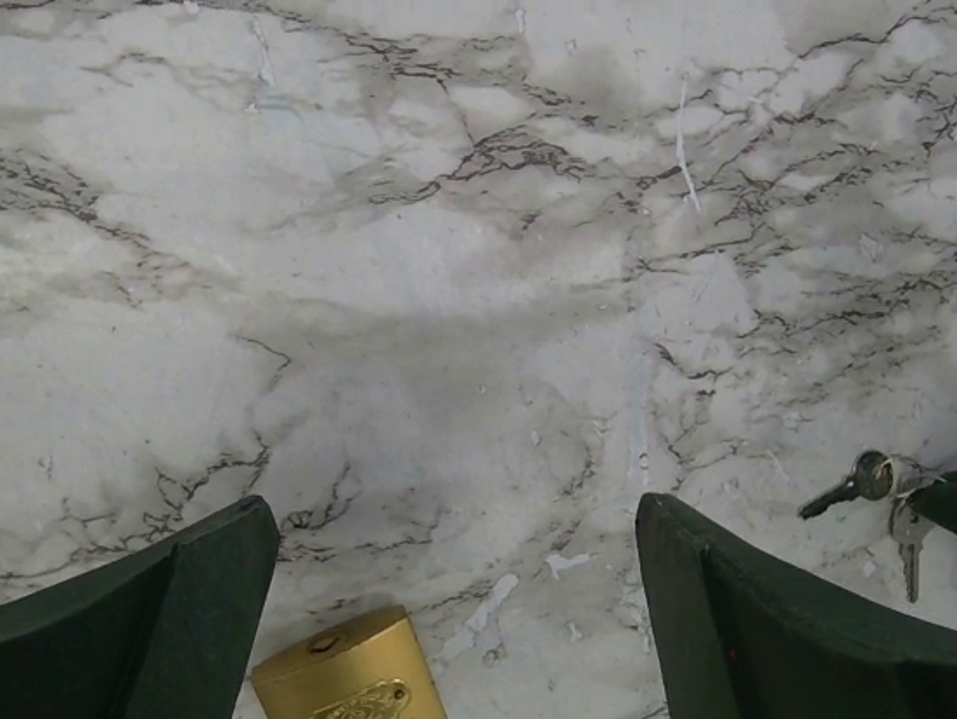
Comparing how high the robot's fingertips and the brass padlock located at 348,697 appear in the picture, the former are higher.
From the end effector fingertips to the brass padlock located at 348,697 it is 8.3 cm.
